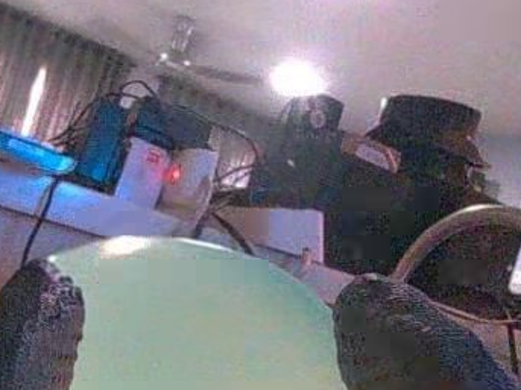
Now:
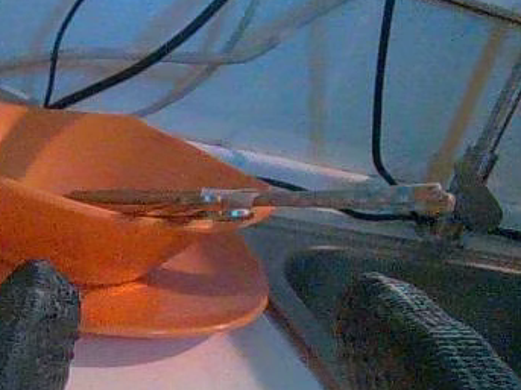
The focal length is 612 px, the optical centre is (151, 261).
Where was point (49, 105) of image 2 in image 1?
out of view
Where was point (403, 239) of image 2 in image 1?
out of view
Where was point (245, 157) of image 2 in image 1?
out of view
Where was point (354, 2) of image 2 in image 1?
hidden
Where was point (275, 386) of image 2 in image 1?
out of view
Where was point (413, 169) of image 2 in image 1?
out of view
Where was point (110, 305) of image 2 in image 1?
out of view
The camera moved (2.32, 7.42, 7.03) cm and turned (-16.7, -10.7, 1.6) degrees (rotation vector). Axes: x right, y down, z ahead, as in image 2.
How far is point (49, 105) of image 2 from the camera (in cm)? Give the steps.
In image 1: out of view, so can't triangulate
Estimated depth: about 44.7 cm
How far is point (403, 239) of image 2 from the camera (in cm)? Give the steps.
In image 1: out of view, so can't triangulate
Estimated depth: about 54.4 cm
